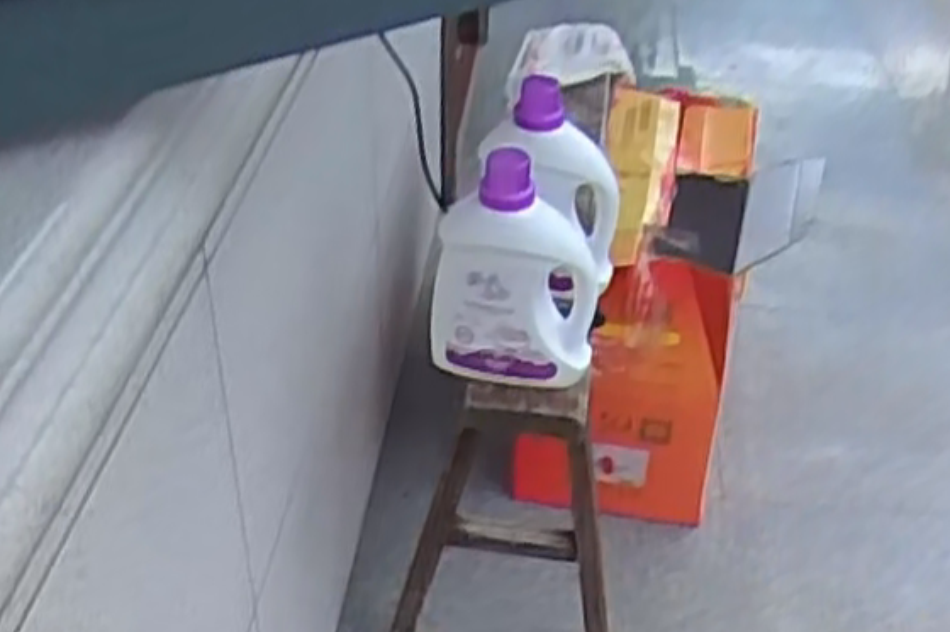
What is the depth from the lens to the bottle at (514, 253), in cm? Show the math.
Edges: (514, 147), (514, 386)
Real size across the view ≈ 26.4 cm
Size in the image = 386 - 147 = 239 px
Focal length ≈ 1200 px
Distance from the camera = focal length · real size / size in the image = 1200 · 26.4 / 239 = 132.6 cm
